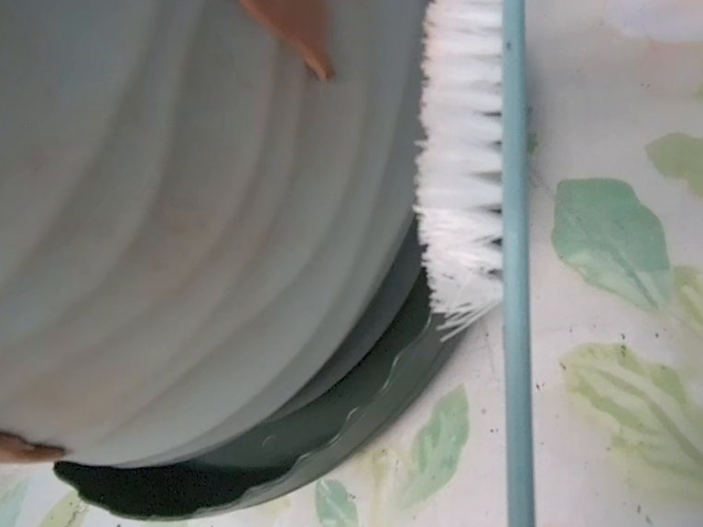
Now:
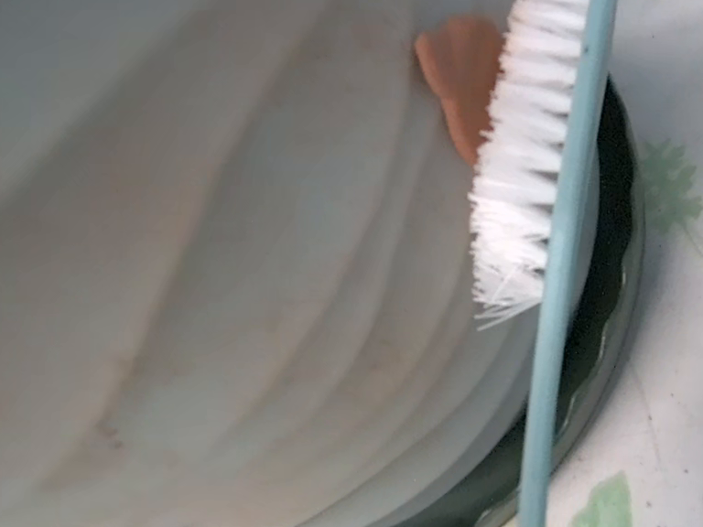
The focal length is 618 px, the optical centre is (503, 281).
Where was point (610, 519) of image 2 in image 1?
[450, 428]
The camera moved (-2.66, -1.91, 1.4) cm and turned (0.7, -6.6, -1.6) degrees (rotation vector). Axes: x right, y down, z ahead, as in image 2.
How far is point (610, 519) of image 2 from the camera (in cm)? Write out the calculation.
Match in image 1: (450, 428)
Lens distortion: small, but non-square pixels can throw off triangulation
Depth ≈ 17.8 cm
